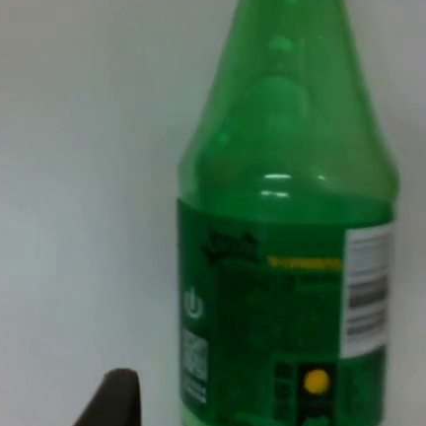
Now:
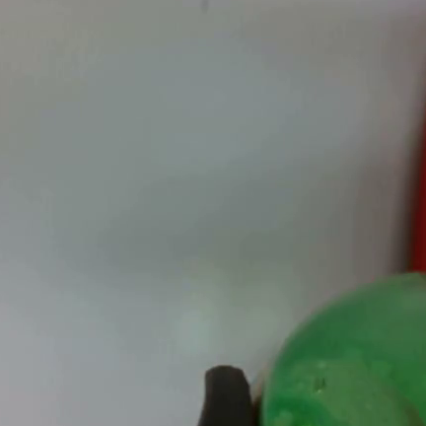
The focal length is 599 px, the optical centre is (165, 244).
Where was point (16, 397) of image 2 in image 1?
[93, 309]
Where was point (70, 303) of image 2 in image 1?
[156, 198]
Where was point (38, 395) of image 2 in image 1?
[119, 308]
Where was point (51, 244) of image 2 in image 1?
[132, 121]
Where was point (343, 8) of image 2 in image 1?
out of view
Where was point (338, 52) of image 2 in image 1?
out of view
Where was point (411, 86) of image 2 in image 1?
out of view
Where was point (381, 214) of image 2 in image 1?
out of view
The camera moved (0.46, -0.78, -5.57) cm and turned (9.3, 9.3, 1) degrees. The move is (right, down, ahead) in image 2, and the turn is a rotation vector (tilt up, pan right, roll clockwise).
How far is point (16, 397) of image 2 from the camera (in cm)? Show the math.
Same point in image 1: (93, 309)
Lens distortion: small
Without the rotation = (93, 309) rotated by (-9.3, -9.3, -1) degrees = (-11, 417)
Parallax in x = -11 - 16 = -27 px
Pixels from centre = -11 - 165 = -176 px
Depth = (focal length * move right - pixels from centre * move ahead) / parallax = (599 * 0.46 - (-176) * (-5.57)) / (-27) = (275.54 - 980.32) / (-27) = -704.78 / (-27) = 26.1 cm
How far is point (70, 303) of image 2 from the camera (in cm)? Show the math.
Same point in image 1: (156, 198)
Lens distortion: small
Without the rotation = (156, 198) rotated by (-9.3, -9.3, -1) degrees = (57, 297)
Parallax in x = 57 - 70 = -13 px
Pixels from centre = 57 - 165 = -108 px
Depth = (focal length * move right - pixels from centre * move ahead) / parallax = (599 * 0.46 - (-108) * (-5.57)) / (-13) = (275.54 - 601.56) / (-13) = -326.02 / (-13) = 25.1 cm
